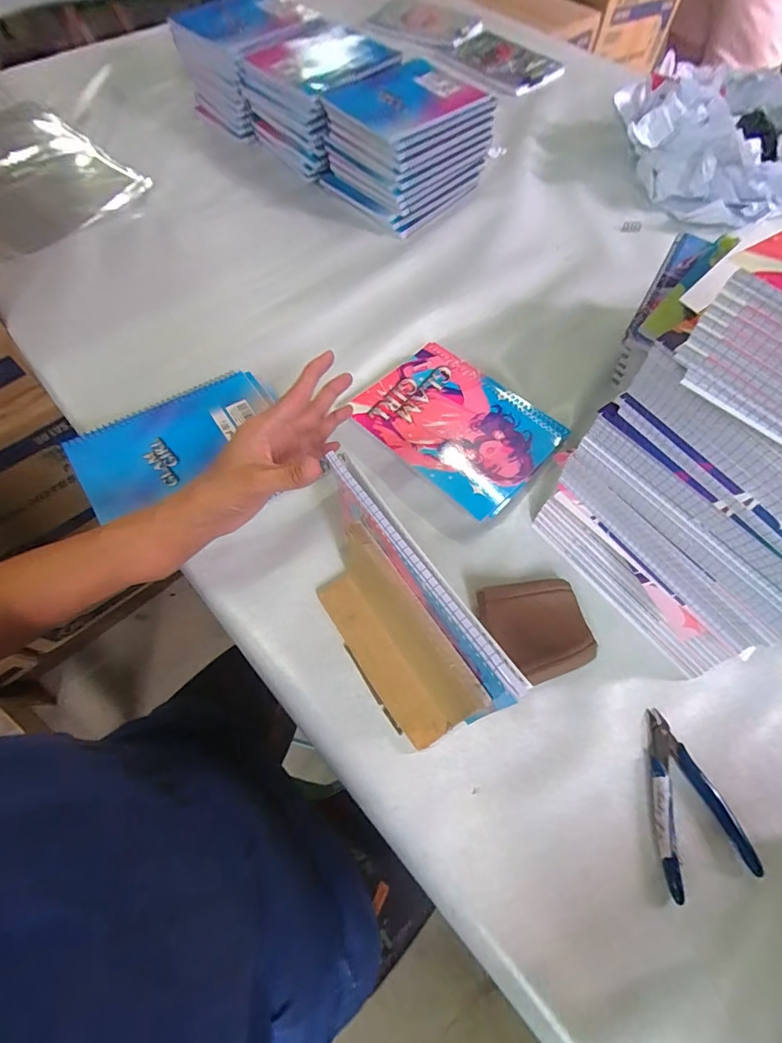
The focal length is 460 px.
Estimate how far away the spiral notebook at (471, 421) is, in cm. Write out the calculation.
Edge pixels: (390, 371), (528, 481)
Real span across the view ≈ 19.2 cm
Span in the image = √((528 - 390)² + (481 - 371)²) = 176 px
Distance from the camera = focal length × real span / span in the image = 460 × 19.2 / 176 = 50.2 cm
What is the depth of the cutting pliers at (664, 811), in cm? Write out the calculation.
Edge pixels: (646, 711), (762, 877)
Real span across the view ≈ 15.8 cm
Span in the image = √((762 - 646)² + (877 - 711)²) = 203 px
Distance from the camera = focal length × real span / span in the image = 460 × 15.8 / 203 = 35.8 cm
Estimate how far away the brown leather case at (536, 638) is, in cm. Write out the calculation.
Edge pixels: (506, 583), (550, 680)
Real span across the view ≈ 9.4 cm
Span in the image = √((550 - 506)² + (680 - 583)²) = 107 px
Distance from the camera = focal length × real span / span in the image = 460 × 9.4 / 107 = 40.4 cm
